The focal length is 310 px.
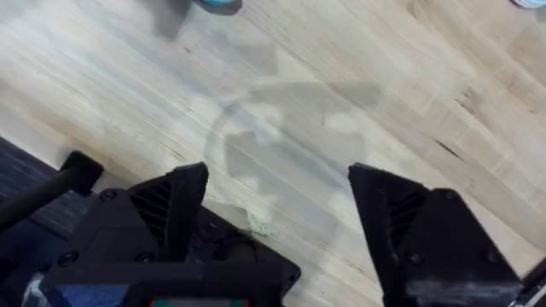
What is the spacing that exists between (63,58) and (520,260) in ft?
2.411

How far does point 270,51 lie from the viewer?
40.8cm

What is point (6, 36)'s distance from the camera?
385 mm

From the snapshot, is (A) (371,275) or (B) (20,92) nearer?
(B) (20,92)

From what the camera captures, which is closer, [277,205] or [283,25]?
[283,25]

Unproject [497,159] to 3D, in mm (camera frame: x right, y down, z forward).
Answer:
(328, 16, 462)

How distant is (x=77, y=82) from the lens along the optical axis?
0.402 meters

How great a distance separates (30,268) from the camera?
0.442m

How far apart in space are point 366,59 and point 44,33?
410 millimetres

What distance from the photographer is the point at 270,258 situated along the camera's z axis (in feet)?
1.525

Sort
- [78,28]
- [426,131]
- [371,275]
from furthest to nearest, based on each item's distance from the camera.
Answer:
[371,275], [426,131], [78,28]

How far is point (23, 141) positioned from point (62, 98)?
82mm

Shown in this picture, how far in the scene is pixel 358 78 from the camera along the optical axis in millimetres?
422

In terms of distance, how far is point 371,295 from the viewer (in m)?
0.500

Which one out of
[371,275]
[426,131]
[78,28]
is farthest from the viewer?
[371,275]

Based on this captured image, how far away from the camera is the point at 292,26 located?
0.402 m

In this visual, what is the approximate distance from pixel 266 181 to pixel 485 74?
1.113ft

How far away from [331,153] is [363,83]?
106mm

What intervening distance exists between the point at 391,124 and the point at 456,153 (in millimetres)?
112

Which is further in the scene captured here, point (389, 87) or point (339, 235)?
point (339, 235)

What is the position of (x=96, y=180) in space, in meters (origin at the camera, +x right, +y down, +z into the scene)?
(-0.245, 0.043, 0.425)

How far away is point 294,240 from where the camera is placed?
1.545ft

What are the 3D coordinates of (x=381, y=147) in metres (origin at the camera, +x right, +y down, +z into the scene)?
(0.150, -0.003, 0.446)
